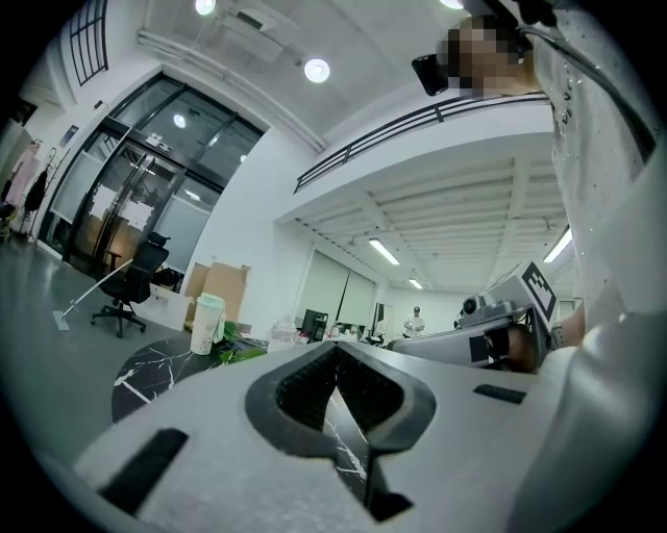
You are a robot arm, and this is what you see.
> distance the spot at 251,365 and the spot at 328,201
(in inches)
~95.4 in
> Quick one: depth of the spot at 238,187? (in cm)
~272.4 cm
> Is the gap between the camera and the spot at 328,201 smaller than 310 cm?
Yes
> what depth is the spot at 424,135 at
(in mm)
~1191 mm
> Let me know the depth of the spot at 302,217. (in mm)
~3446 mm
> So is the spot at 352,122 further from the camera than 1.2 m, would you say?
Yes
